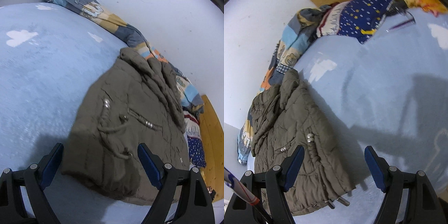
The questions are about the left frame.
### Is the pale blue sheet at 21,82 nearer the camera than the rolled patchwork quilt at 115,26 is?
Yes.

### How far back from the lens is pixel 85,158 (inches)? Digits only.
3.8

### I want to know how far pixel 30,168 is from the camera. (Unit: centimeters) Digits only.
5.4

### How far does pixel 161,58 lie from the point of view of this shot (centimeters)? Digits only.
71.1

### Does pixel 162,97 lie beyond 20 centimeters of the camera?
Yes.

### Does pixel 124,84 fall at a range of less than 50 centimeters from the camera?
Yes.

